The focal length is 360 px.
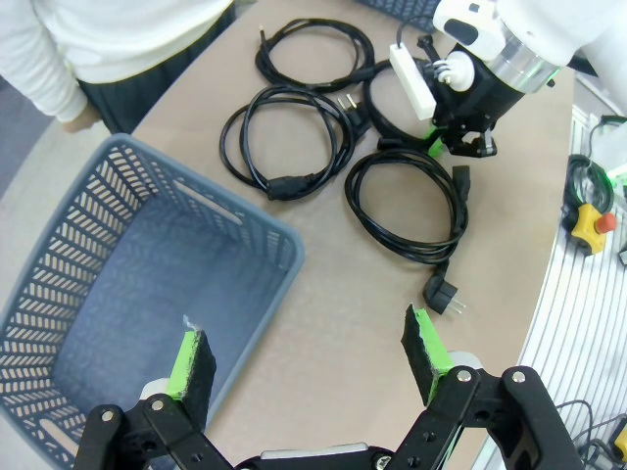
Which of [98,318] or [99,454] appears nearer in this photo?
[99,454]

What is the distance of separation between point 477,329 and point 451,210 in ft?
0.51

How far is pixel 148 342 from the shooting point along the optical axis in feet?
1.19

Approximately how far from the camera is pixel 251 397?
362 mm

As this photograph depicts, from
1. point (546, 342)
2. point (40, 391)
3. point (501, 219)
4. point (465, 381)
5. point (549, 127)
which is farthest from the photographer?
point (546, 342)

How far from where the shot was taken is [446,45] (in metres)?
0.52

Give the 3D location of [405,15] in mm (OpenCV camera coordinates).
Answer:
(154, -389, 514)

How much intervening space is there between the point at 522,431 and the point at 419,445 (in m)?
0.03

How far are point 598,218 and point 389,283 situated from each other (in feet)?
1.69

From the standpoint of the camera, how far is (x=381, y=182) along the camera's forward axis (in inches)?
17.37

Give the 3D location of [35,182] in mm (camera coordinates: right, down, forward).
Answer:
(-1233, -256, 1205)

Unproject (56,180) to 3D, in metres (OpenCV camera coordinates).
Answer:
(-1.107, -0.257, 1.219)

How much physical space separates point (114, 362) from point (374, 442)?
0.32 meters

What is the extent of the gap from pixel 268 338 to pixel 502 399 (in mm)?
316

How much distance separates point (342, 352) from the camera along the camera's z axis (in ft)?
1.26

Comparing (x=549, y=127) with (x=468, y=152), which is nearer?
(x=468, y=152)

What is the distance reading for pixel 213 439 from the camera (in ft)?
1.13

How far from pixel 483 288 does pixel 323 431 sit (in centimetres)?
26.1

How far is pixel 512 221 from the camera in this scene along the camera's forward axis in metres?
0.45

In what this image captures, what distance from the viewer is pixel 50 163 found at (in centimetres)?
123.5

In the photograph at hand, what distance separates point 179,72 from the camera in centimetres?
51.8

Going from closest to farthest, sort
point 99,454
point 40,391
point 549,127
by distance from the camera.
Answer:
point 99,454, point 40,391, point 549,127
